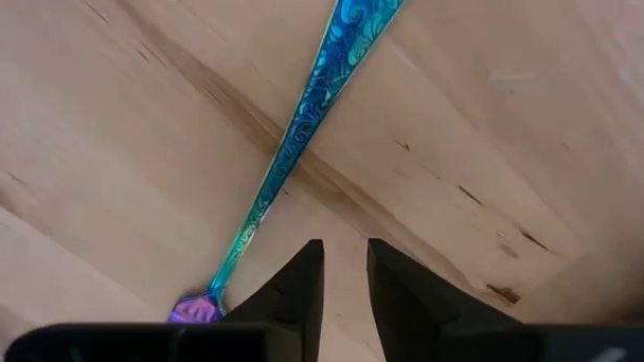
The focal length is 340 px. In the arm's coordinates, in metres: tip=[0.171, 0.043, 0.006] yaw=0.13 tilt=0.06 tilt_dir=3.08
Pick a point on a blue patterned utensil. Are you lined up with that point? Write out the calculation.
Blue patterned utensil: pixel (362, 17)
Spot straight below the gripper: (348, 224)
Error right in the picture ≈ 0.002 m
Error up in the picture ≈ 0.068 m
Picture right, in the arm's axes = (cos(yaw), sin(yaw)) = (cos(0.13), sin(0.13)) = (0.992, 0.130)
Picture up, in the arm's axes = (-sin(yaw), cos(yaw)) = (-0.130, 0.992)
Move = error right * picture right + error up * picture up = 0.002 * (0.992, 0.130) + 0.068 * (-0.130, 0.992) = (-0.007, 0.068) m
New position = tip + move = (0.171, 0.043) + (-0.007, 0.068) = (0.164, 0.111) m
Length of the move = sqrt((-0.007)^2 + 0.068^2) = 0.068 m
Lined up (within 0.02 m)? 0.068 >= 0.02, so no
